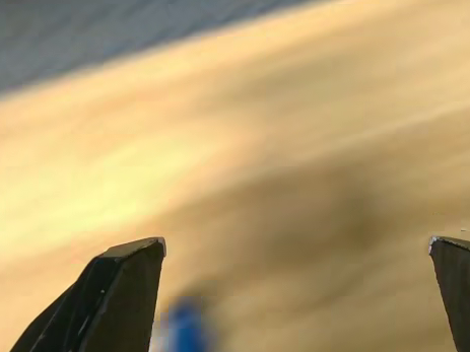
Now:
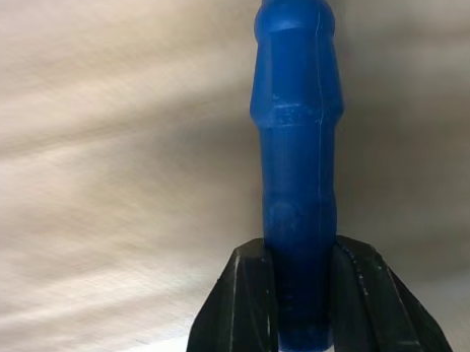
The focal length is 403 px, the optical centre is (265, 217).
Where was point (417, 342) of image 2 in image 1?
on the gripper
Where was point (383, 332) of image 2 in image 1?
on the gripper
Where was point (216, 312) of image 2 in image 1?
on the gripper
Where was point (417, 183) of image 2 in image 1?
out of view
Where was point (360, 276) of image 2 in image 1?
on the gripper
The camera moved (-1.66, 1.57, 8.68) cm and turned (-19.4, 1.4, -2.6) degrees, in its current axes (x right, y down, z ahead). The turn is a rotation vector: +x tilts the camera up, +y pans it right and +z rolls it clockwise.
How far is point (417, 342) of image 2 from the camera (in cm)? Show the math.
Same point in image 1: it moves with the camera, so can't triangulate
Depth by eye: about 6.5 cm
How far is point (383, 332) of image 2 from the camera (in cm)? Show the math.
Same point in image 1: it moves with the camera, so can't triangulate
Depth by eye: about 6.6 cm
